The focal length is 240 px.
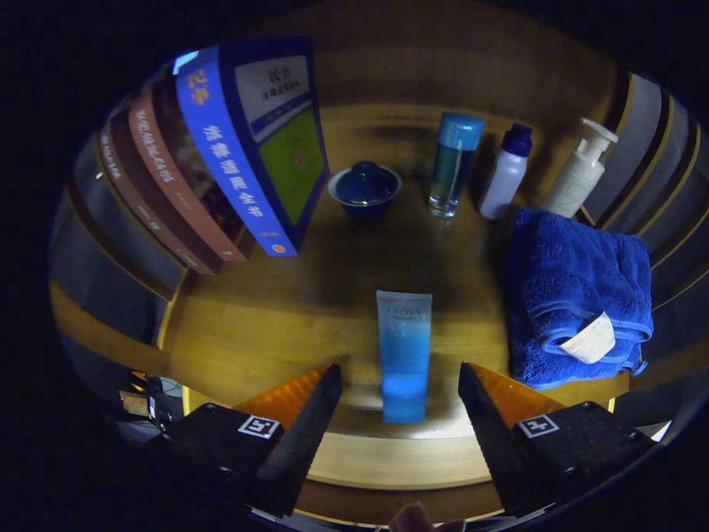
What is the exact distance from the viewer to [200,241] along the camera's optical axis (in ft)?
0.741

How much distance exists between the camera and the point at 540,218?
0.154 meters

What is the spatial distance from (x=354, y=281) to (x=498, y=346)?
15.1cm

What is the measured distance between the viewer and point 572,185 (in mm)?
166

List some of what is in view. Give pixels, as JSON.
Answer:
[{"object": "tube", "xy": [404, 355]}]

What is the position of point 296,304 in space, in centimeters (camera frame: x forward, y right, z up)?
(22.7, -5.7, -4.1)

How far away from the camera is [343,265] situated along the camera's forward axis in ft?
0.796

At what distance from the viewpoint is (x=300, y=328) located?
0.213 metres

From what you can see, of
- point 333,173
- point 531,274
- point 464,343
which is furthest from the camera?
point 333,173

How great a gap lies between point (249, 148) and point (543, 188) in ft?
1.217

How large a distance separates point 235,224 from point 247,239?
1.11 inches

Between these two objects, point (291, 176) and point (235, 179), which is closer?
point (235, 179)

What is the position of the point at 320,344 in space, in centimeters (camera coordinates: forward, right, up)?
(20.3, -3.2, -7.8)

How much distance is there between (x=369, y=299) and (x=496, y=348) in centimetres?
12.7

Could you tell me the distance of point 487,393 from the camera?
8.9 cm

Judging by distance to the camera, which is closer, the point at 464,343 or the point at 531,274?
the point at 531,274

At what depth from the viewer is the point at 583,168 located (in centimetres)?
14.3

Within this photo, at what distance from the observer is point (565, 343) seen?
107 mm
